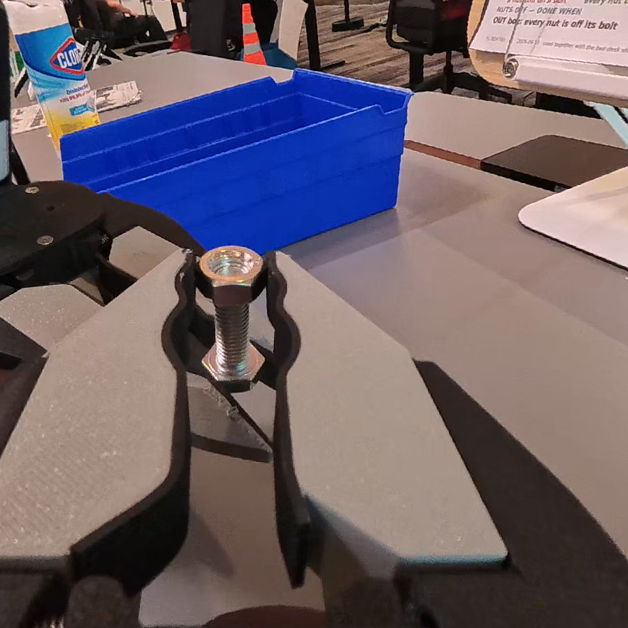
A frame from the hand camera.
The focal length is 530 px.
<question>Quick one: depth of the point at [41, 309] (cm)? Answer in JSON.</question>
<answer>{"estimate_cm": 16.3}</answer>
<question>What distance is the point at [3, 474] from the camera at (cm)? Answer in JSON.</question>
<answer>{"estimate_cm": 6.7}</answer>
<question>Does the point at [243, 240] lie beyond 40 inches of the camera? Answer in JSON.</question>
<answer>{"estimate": false}</answer>
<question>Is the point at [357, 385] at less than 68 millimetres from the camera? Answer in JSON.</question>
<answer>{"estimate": false}</answer>
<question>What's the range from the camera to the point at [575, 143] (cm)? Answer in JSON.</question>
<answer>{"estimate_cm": 59.6}</answer>
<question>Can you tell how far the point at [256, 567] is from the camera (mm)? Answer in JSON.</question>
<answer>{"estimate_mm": 235}</answer>
